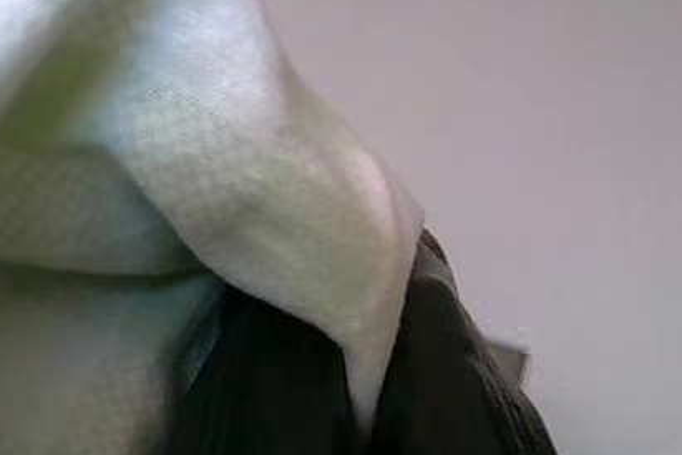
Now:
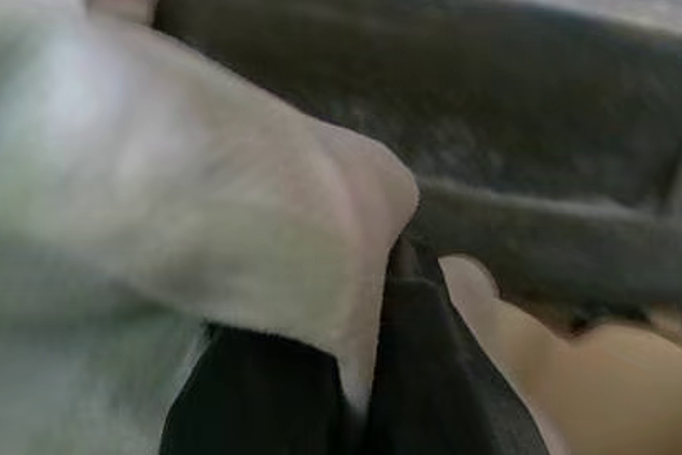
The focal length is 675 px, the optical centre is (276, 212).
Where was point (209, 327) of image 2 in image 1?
on the gripper
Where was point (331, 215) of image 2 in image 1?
moved
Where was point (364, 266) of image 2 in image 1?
moved
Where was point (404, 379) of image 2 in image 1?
on the gripper
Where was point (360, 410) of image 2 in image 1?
on the gripper
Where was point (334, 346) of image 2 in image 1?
moved
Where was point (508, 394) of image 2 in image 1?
on the gripper
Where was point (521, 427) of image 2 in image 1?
on the gripper
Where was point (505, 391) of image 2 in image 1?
on the gripper
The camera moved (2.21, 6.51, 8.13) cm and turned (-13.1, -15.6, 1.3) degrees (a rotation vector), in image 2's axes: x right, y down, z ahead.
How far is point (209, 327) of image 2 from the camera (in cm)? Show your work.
Same point in image 1: it moves with the camera, so can't triangulate
Depth ≈ 6.5 cm
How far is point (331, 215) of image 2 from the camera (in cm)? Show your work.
Same point in image 1: it moved, so can't triangulate
Depth ≈ 6.2 cm
